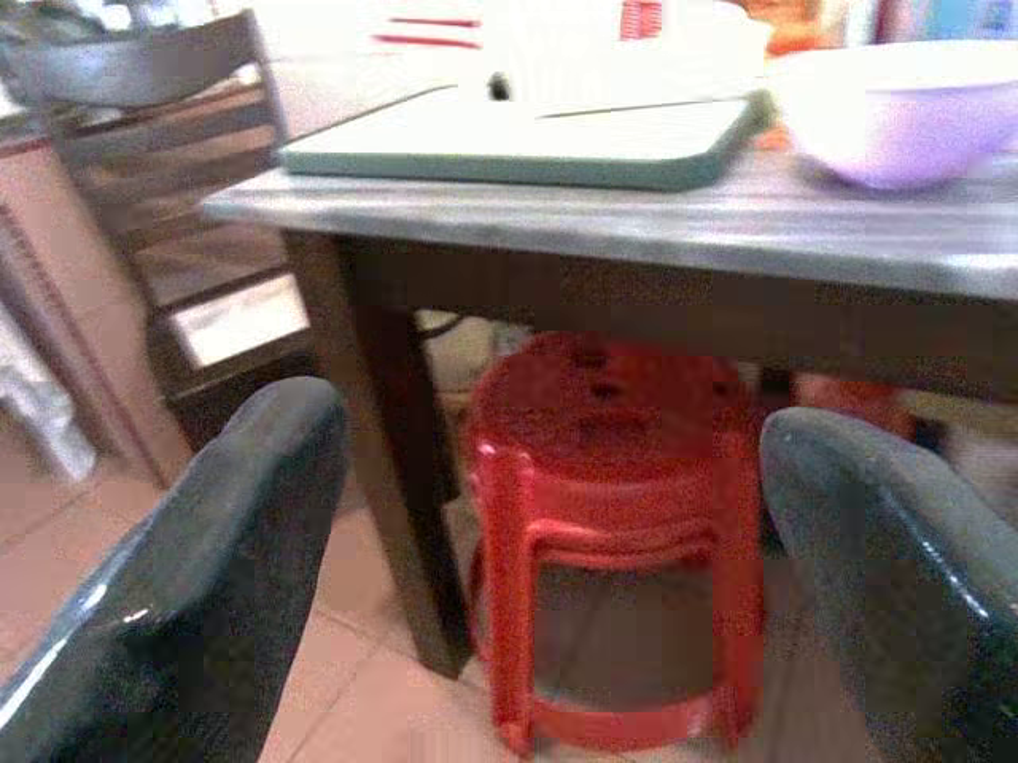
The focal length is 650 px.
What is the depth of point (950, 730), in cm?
6.3
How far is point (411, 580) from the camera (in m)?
0.830
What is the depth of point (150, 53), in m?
1.038
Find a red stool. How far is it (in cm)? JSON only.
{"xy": [613, 479], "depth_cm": 59.8}
